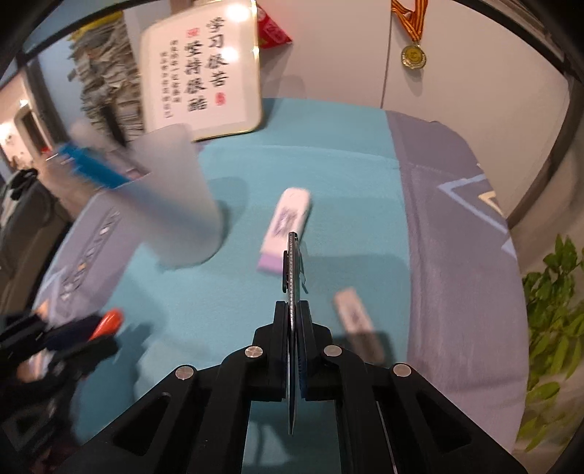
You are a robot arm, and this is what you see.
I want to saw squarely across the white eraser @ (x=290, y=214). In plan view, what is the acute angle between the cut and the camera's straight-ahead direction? 73°
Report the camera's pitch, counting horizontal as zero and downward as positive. 54°
